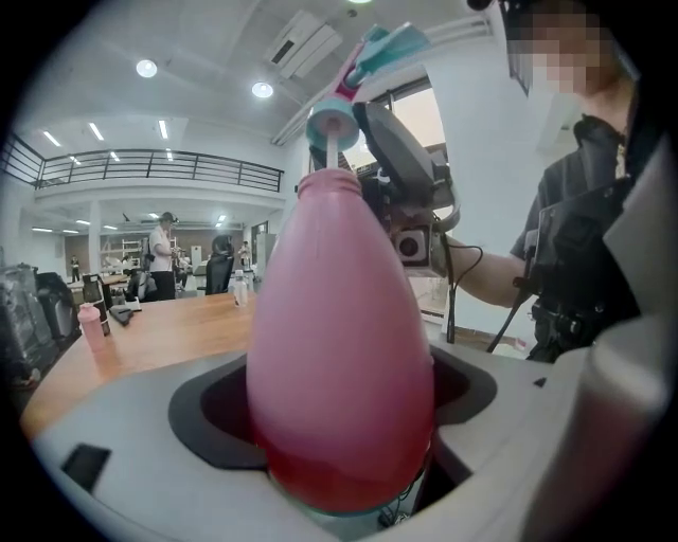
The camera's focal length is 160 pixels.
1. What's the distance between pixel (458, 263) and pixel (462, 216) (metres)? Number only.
1.279
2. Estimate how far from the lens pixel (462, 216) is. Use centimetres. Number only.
107.3
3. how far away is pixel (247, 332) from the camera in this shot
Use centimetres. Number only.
47.8
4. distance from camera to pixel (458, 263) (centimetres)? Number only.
19.5
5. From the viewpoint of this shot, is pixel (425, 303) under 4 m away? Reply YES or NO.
YES.
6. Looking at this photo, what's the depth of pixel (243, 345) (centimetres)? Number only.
40.1
